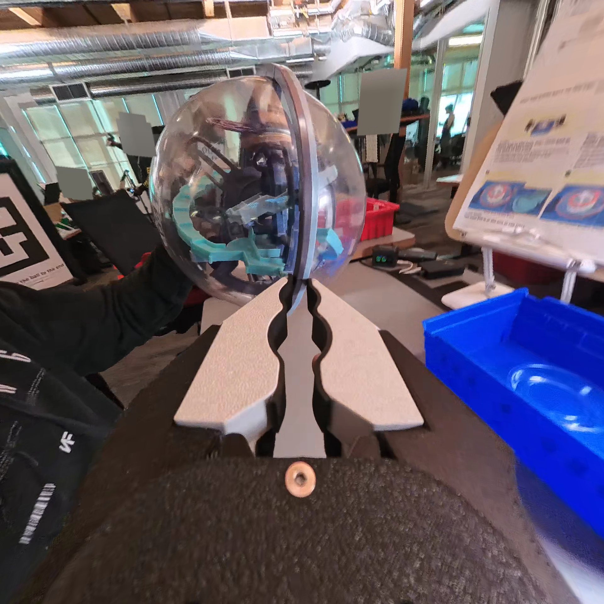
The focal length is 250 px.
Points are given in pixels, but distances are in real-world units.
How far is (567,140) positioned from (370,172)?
4.060 m

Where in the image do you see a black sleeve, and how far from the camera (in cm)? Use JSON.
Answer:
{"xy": [81, 317], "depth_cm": 39.9}

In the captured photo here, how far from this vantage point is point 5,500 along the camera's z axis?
0.795 feet

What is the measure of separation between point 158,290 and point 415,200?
5284 mm

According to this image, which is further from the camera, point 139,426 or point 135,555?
point 139,426

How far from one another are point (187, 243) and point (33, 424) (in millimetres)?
331

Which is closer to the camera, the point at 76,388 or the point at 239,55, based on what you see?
the point at 76,388

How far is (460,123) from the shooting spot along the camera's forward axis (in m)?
4.844

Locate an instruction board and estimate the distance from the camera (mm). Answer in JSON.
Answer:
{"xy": [539, 183], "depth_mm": 426}

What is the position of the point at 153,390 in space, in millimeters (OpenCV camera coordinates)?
(-41, 25, 71)

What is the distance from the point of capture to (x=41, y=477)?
27.3cm

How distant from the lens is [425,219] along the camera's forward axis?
11.952 feet

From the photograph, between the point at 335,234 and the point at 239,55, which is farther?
the point at 239,55

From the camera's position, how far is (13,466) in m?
0.260

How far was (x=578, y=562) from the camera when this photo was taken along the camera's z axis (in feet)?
0.760

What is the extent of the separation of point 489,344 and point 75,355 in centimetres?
69.7

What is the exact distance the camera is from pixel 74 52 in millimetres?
3977

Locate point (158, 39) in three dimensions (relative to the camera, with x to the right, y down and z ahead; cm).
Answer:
(-234.4, -429.0, 413.6)

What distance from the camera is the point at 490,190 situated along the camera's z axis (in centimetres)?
49.5
